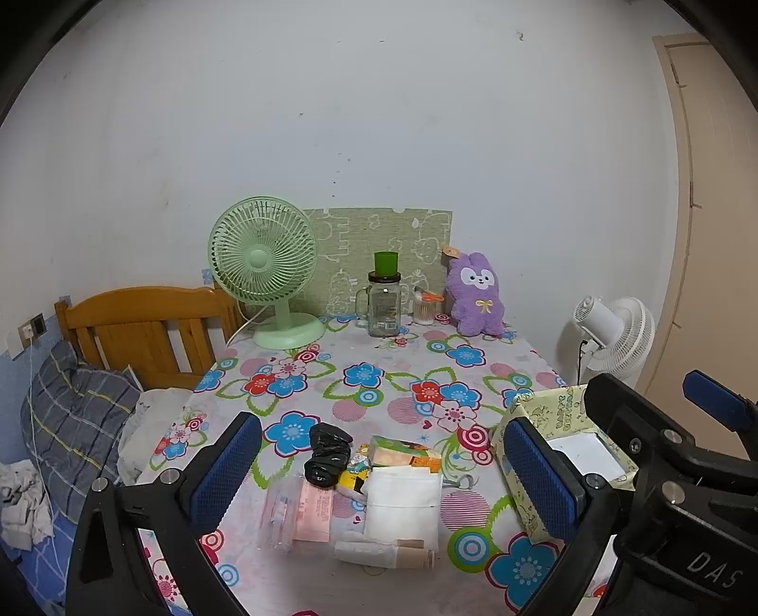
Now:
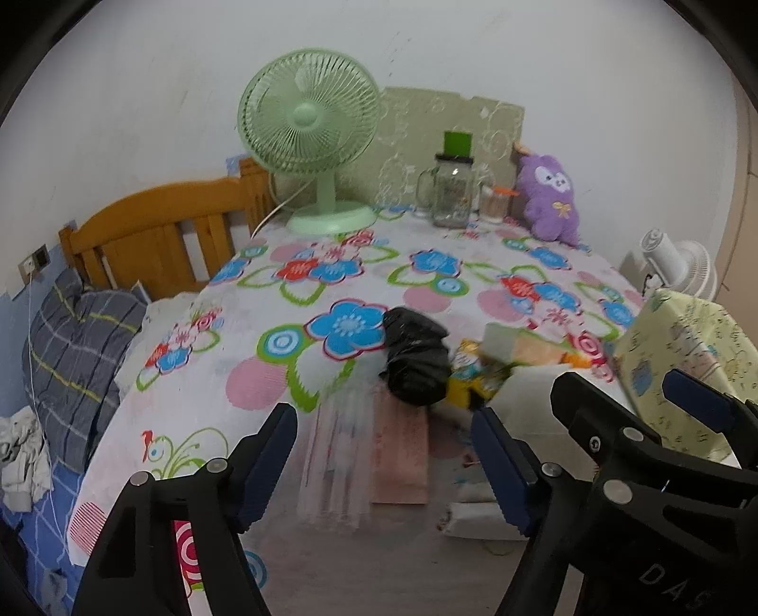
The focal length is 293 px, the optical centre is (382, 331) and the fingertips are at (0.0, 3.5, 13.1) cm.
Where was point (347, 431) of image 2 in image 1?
[283, 501]
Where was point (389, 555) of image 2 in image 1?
[305, 568]
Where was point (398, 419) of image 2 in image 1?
[315, 494]
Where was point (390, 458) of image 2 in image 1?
[307, 516]
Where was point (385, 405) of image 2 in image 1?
[308, 486]
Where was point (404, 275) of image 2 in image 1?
[336, 389]
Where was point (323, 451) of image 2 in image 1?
[269, 511]
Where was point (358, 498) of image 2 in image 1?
[287, 536]
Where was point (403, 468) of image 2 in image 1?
[314, 522]
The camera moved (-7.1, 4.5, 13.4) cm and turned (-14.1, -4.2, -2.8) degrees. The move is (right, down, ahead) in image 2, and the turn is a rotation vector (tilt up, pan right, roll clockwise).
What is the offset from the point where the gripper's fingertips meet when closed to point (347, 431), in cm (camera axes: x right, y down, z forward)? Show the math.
In image 1: (283, 501)
Lens distortion: too large to triangulate
Estimated depth ≈ 18.5 cm
Right of the camera ≈ -2.3 cm
Down from the camera ≈ 6.6 cm
Offset = (right, down, depth) − fingertips = (-2.3, 6.6, 18.5) − (0.0, 3.5, 13.1) = (-2.3, 3.1, 5.4) cm
Is that point where the fingertips would close? no
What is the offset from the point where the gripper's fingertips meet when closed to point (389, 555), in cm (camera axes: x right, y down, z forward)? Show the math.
In image 1: (305, 568)
Lens distortion: too large to triangulate
Estimated depth ≈ 12.8 cm
Right of the camera ≈ 0.4 cm
Down from the camera ≈ 12.5 cm
Offset = (right, down, depth) − fingertips = (0.4, 12.5, 12.8) − (0.0, 3.5, 13.1) = (0.4, 9.0, -0.3) cm
Is that point where the fingertips would close? no
